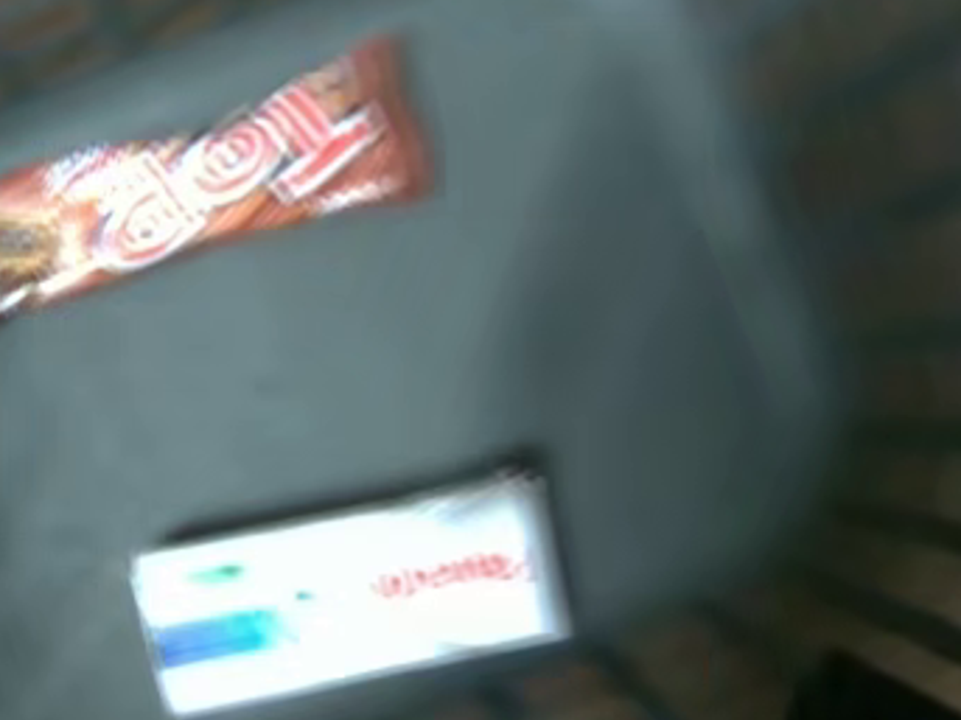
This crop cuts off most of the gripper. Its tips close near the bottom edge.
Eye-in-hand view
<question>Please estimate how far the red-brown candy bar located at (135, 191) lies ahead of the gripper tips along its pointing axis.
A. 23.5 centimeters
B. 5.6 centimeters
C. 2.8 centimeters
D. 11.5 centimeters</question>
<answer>A</answer>
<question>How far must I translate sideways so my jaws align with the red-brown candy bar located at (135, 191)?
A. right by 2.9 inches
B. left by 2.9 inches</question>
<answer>B</answer>
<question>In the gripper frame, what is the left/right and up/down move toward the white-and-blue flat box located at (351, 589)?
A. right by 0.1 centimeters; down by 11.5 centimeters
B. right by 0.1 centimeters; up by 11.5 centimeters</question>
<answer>A</answer>
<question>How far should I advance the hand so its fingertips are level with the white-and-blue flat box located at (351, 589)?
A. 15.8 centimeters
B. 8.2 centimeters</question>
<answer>A</answer>
